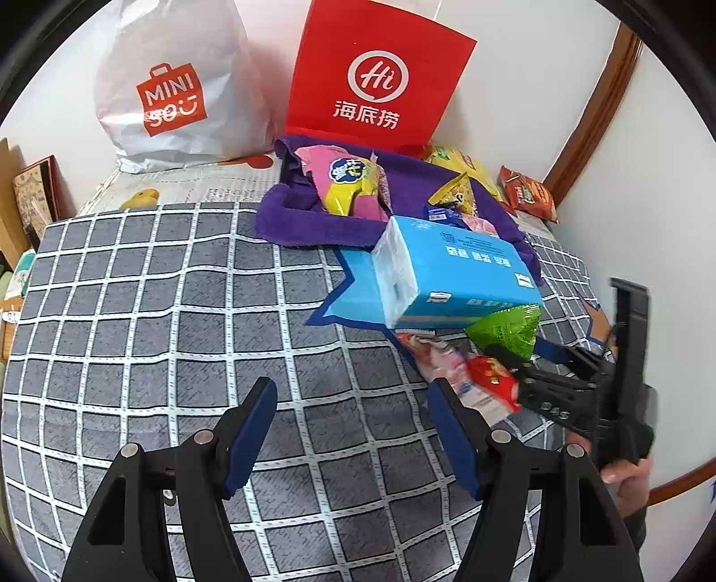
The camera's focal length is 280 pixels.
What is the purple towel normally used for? Drying things
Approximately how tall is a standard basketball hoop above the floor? About 3 metres
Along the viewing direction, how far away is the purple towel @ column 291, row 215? about 224 millimeters
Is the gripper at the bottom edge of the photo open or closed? It is open.
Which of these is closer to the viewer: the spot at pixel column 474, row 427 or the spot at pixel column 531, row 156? the spot at pixel column 474, row 427
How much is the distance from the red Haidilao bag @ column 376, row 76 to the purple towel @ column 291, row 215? about 259 millimeters
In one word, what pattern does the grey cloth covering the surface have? Checked
